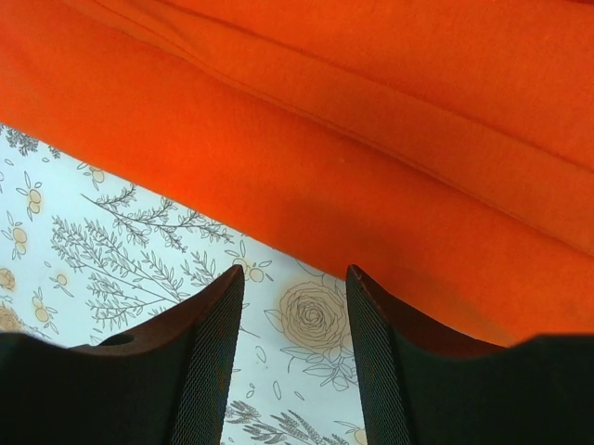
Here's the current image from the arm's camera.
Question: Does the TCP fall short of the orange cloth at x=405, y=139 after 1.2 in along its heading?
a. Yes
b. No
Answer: a

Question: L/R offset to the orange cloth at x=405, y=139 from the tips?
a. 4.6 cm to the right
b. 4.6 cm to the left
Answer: a

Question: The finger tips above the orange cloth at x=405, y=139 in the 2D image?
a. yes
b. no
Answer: b

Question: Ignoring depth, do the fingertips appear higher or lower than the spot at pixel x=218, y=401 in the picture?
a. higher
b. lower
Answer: a

